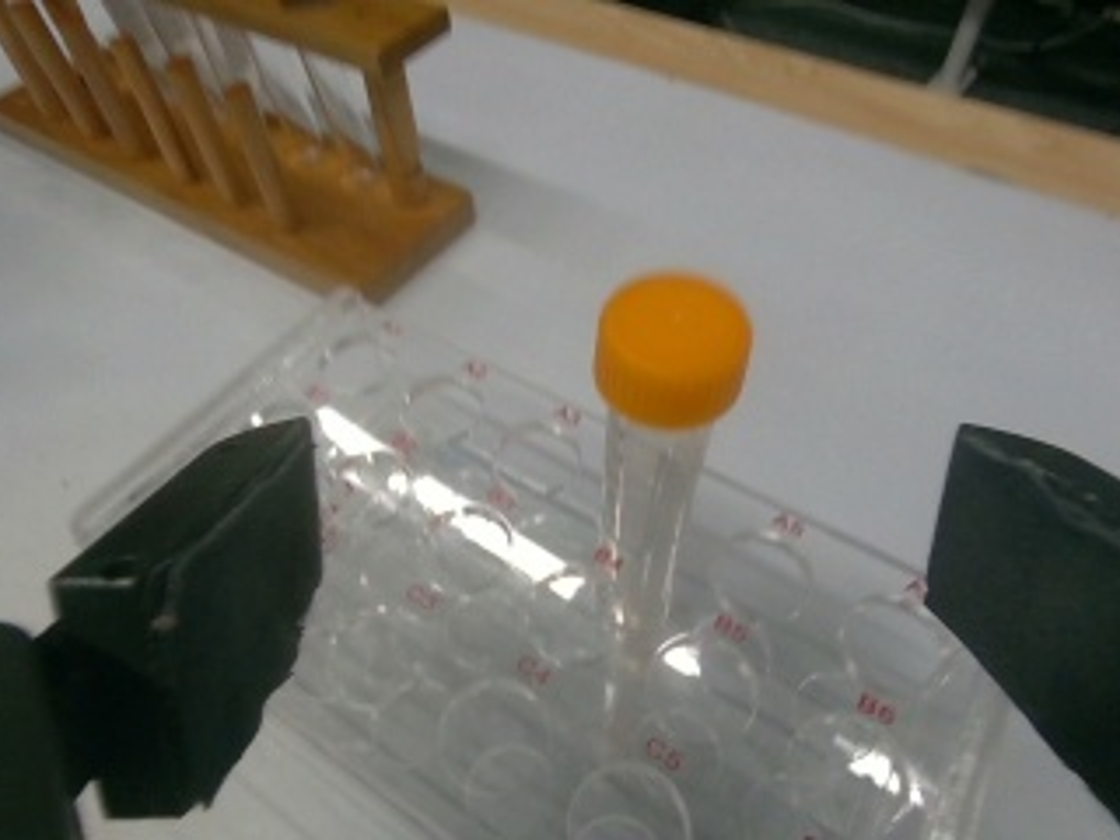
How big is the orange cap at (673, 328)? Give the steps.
Physical span: about 2.1 cm
Edge pixels: (673, 274), (673, 425)
Span in the image = 425 - 274 = 151 px
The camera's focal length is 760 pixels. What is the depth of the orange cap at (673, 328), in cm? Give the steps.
Distance from the camera = focal length * physical span / span in the image = 760 * 2.1 / 151 = 10.6 cm
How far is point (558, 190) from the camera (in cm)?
32.3
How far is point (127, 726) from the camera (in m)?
0.063
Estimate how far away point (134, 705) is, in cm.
6.2
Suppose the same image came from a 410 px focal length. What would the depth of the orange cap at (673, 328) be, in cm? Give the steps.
Distance from the camera = focal length * physical span / span in the image = 410 * 2.1 / 151 = 5.7 cm
